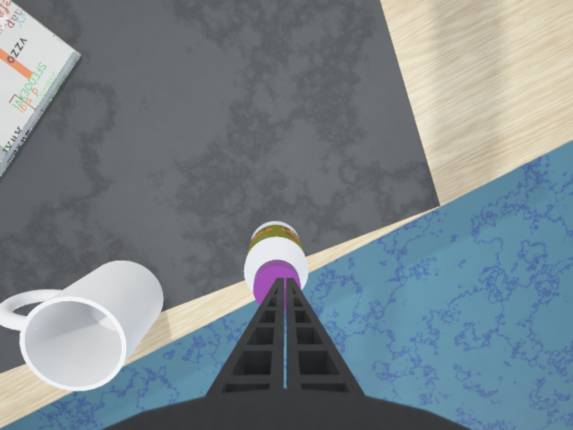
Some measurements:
In camera coordinates, the mug at pixel (83, 331) has a depth of 27.8 cm.
In camera coordinates, the bottle at pixel (274, 259) has a depth of 20.8 cm.
In camera coordinates, point (220, 12) has a depth of 26.0 cm.
In camera coordinates, point (47, 107) has a depth of 26.7 cm.
In camera coordinates, point (418, 238) has a depth of 96.8 cm.
In camera coordinates, point (155, 235) has a depth of 29.0 cm.
Point (92, 94) sits 26.7 cm from the camera.
